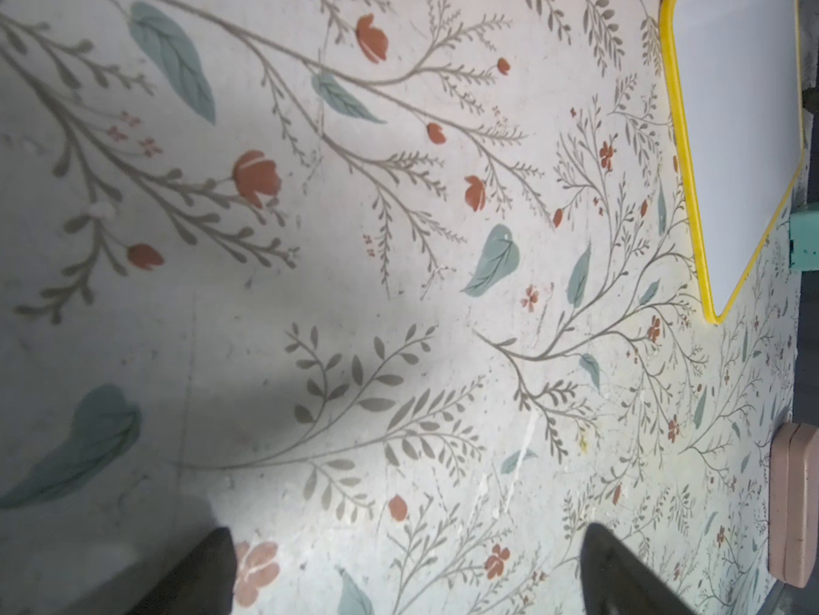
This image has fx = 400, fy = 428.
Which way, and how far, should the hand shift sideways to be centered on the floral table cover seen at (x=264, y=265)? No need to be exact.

Left: 4 centimetres.

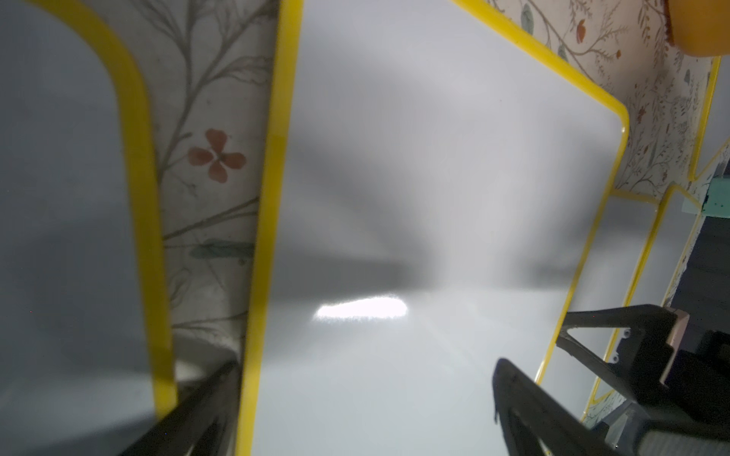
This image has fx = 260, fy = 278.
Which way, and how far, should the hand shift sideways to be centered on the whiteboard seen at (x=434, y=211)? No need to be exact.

Right: 3 centimetres.

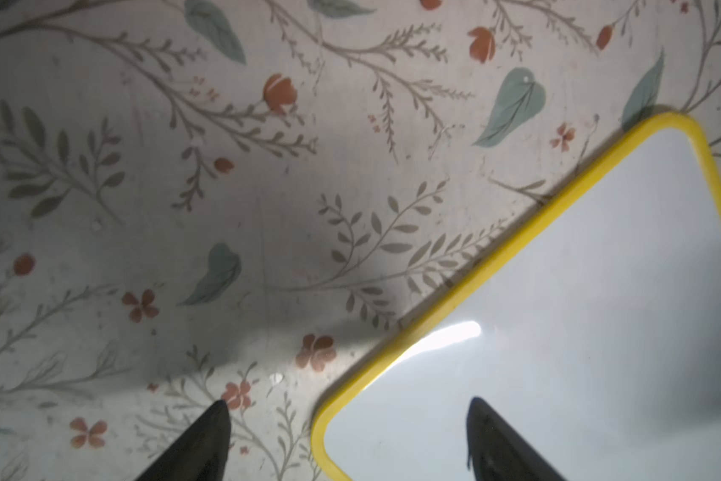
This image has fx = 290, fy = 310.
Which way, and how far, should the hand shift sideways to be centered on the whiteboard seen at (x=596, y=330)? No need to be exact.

Right: 12 centimetres.

